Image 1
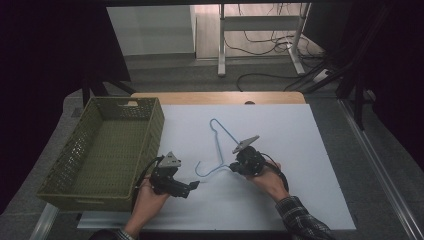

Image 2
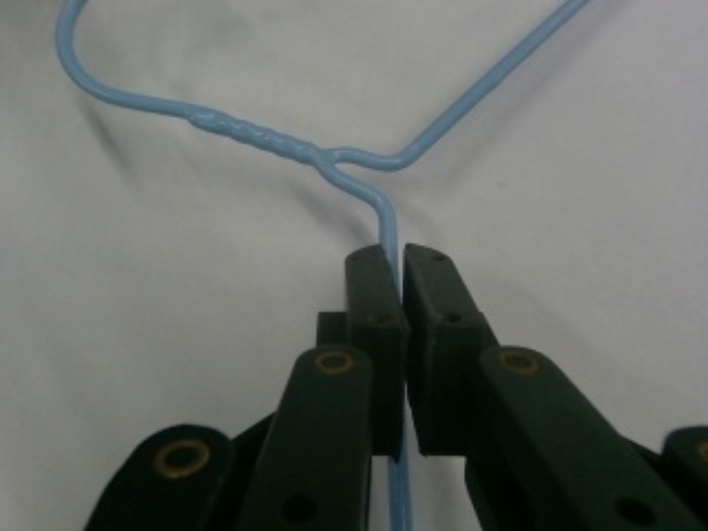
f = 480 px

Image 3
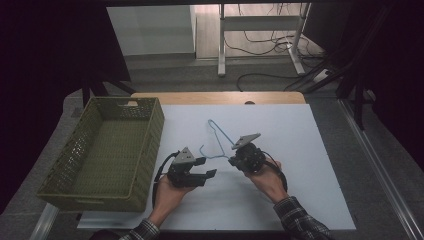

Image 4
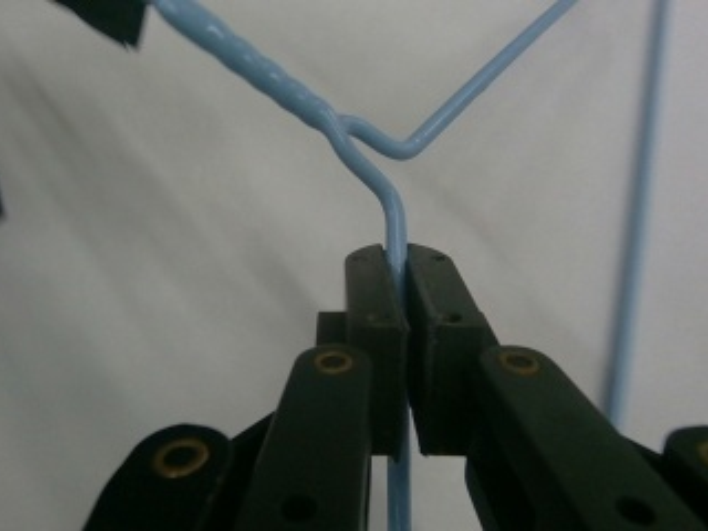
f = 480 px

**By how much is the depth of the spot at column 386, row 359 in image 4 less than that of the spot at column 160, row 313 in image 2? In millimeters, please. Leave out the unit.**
54

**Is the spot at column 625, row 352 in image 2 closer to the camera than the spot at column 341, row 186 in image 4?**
Yep.

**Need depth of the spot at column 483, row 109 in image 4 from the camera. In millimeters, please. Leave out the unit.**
185

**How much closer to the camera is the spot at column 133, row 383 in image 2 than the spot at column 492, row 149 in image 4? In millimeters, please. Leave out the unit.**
53

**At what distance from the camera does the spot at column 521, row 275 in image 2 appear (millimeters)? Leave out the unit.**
127

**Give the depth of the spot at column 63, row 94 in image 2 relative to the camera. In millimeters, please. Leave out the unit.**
155

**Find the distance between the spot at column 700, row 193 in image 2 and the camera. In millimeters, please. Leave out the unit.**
130

